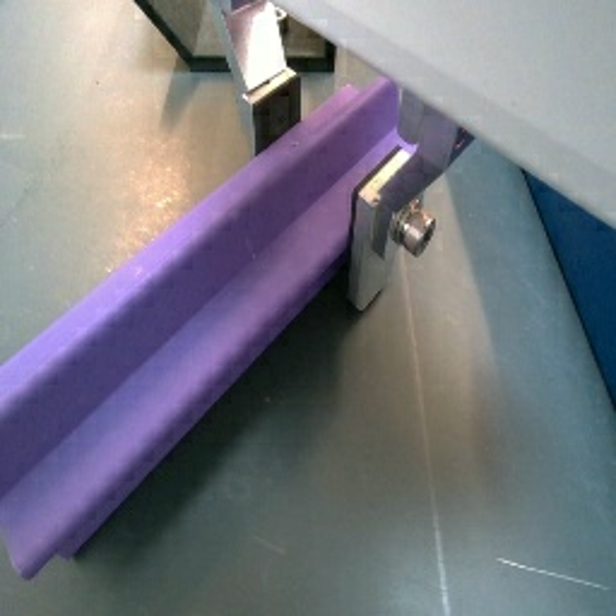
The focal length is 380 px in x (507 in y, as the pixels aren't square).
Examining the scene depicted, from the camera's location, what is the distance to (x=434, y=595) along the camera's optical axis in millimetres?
104

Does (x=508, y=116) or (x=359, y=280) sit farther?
(x=359, y=280)

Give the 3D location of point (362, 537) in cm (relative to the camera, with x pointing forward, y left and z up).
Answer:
(11.0, -1.8, -5.1)

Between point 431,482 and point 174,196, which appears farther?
point 174,196

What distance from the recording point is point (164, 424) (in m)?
0.11

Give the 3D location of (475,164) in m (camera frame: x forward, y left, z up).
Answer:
(0.176, -0.082, 0.050)

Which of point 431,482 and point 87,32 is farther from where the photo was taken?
point 87,32

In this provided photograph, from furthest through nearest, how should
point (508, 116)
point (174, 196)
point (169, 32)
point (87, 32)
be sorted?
point (87, 32) > point (169, 32) > point (174, 196) > point (508, 116)

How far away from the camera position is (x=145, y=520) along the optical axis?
112mm

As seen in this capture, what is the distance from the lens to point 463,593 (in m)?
0.10

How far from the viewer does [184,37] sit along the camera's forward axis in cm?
19.7

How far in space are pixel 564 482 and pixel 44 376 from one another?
15.6cm

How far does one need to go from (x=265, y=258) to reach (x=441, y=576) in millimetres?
94

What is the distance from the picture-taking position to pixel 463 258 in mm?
153

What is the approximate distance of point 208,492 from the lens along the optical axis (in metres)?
0.12

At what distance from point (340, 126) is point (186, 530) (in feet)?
0.40

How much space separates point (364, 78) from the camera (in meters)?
0.20

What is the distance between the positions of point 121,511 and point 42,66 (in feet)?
0.65

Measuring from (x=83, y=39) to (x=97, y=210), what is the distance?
0.362ft

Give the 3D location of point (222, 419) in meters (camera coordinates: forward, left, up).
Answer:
(0.125, 0.026, -0.028)

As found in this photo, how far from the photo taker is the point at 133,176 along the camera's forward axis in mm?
172

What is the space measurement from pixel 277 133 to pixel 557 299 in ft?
0.40

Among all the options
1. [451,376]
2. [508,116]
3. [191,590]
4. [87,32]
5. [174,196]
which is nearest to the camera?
[508,116]
